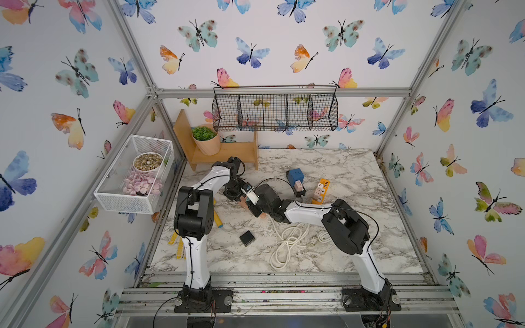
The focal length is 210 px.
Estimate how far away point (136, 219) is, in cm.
85.8
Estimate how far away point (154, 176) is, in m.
0.665
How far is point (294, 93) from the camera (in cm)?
93.8
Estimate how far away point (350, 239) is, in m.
0.543
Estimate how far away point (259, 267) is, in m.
0.834
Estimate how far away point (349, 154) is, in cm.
122.1
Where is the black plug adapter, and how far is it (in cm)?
(246, 238), 88.6 cm
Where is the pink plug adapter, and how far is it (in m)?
(298, 187), 0.988 m
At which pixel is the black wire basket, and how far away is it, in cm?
(315, 108), 100.1 cm
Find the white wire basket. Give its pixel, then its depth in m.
(140, 181), 0.632 m
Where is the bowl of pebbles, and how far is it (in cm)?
(149, 161), 72.5 cm
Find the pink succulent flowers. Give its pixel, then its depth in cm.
(137, 182), 63.1 cm
